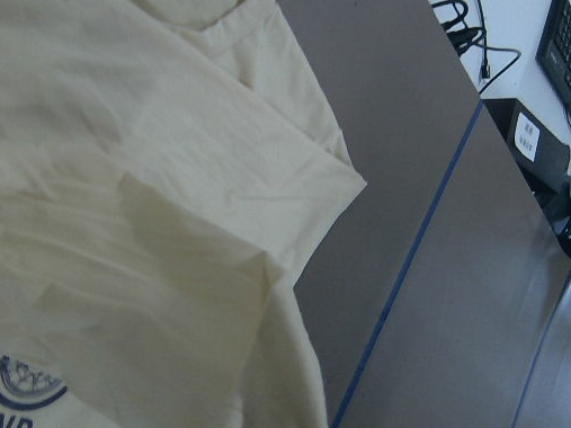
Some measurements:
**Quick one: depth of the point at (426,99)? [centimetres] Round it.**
49 centimetres.

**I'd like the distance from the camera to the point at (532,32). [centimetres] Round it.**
84 centimetres.

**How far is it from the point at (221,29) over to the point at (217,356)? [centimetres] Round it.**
22 centimetres.

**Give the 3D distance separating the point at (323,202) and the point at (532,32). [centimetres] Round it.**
64 centimetres.

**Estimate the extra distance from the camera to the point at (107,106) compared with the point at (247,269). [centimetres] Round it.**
7 centimetres.

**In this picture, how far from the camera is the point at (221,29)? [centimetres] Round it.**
32 centimetres.

